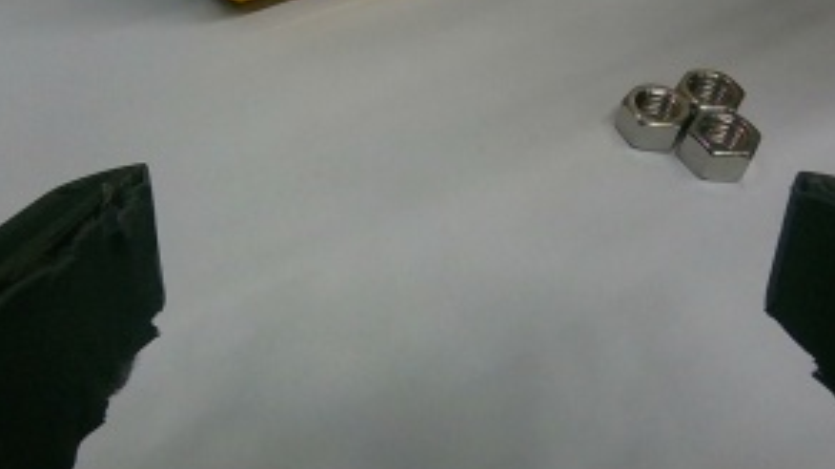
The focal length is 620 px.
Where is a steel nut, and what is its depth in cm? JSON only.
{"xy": [719, 144], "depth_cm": 19.3}
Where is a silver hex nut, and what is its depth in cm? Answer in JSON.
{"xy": [716, 92], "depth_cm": 21.0}
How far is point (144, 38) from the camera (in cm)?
25.7
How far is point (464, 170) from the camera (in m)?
0.204
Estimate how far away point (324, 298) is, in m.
0.173
